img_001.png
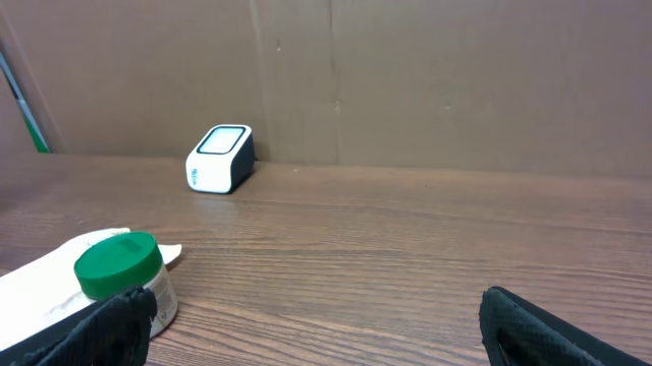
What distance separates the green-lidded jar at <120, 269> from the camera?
27.2cm.
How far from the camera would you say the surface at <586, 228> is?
41.8cm.
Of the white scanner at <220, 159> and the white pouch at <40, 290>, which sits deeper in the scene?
The white scanner.
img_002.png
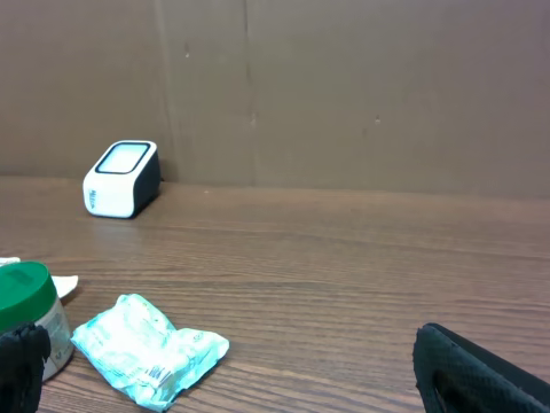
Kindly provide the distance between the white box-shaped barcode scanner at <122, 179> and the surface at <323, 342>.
37.3cm.
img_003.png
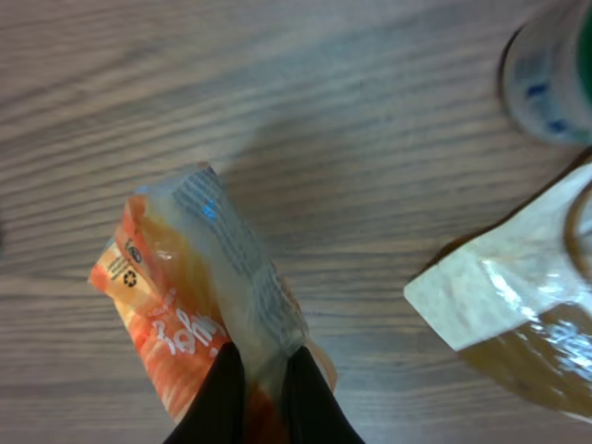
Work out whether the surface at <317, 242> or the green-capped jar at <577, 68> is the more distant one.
The surface at <317, 242>.
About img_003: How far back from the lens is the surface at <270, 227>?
22.4cm.
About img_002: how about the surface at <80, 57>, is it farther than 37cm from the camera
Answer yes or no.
Yes.
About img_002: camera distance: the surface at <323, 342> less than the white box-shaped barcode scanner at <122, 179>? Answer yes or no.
Yes.
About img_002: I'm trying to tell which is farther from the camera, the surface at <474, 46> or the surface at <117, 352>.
The surface at <474, 46>.
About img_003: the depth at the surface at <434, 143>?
21.3cm.
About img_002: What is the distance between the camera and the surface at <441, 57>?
52.5cm.
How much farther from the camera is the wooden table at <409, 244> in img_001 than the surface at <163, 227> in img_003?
32.0cm.
